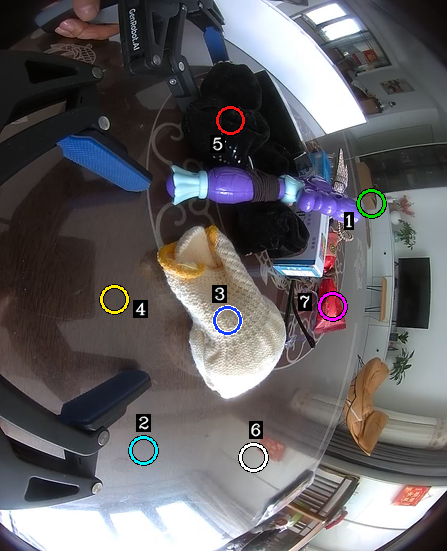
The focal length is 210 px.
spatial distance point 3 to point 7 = 0.173 meters
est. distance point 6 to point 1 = 3.036 meters
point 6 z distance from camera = 0.180 meters
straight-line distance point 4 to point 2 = 0.112 meters
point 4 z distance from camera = 0.107 meters
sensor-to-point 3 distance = 0.105 meters
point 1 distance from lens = 2.054 meters
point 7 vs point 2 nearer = point 2
